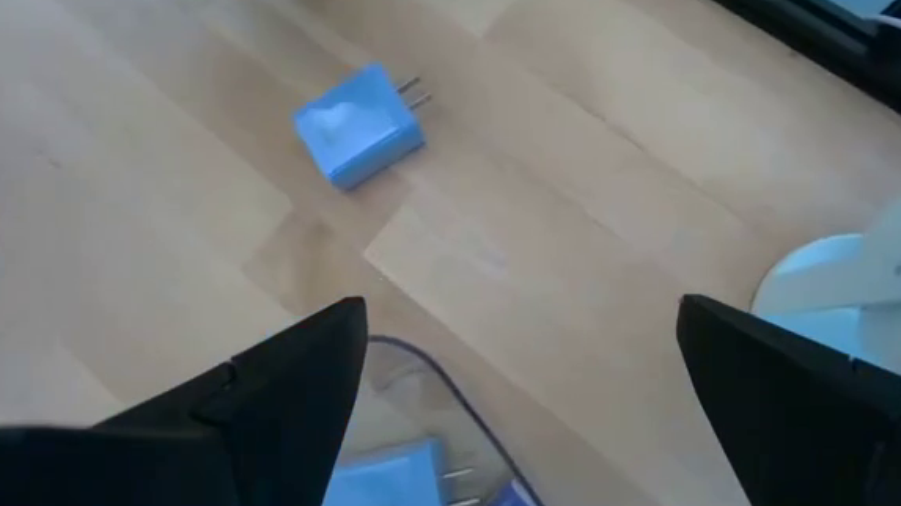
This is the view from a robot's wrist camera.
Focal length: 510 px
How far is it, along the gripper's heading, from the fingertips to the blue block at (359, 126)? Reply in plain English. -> Approx. 17.0 centimeters.
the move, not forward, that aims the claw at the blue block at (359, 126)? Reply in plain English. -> Approximately 7.3 centimeters to the left and 1.4 centimeters up.
